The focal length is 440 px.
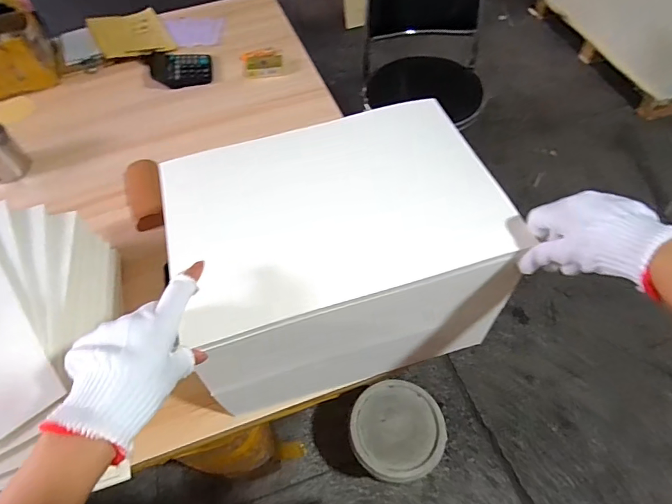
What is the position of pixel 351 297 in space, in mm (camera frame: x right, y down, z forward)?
(16, 50, 477)

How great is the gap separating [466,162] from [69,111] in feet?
3.276

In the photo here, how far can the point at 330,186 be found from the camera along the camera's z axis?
1.928 feet

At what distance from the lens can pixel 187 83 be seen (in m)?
1.090

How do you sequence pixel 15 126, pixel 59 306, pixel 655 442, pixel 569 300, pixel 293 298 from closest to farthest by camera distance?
pixel 293 298
pixel 59 306
pixel 15 126
pixel 655 442
pixel 569 300

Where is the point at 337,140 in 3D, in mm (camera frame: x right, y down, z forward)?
(2, -158, 618)

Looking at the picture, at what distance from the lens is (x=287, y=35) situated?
1.178m

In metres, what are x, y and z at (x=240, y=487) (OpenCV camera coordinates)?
(-0.292, 0.720, 1.337)

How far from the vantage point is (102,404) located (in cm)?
31.1

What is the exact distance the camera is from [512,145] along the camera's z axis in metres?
2.097

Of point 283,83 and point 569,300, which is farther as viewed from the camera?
point 569,300

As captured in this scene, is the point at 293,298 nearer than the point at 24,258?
Yes

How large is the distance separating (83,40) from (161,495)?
4.358 feet

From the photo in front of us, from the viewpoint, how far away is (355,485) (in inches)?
52.52

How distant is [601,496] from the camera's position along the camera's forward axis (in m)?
1.296

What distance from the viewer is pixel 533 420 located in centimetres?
143.0

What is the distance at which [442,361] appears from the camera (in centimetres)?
153.6

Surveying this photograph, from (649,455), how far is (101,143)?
6.015 feet

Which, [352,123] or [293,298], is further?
[352,123]

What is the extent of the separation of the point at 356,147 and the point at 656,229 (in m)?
0.363

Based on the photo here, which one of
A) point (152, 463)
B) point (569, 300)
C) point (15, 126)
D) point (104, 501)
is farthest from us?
point (569, 300)

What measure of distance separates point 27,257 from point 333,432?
1061mm

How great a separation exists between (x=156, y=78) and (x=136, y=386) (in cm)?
94.8
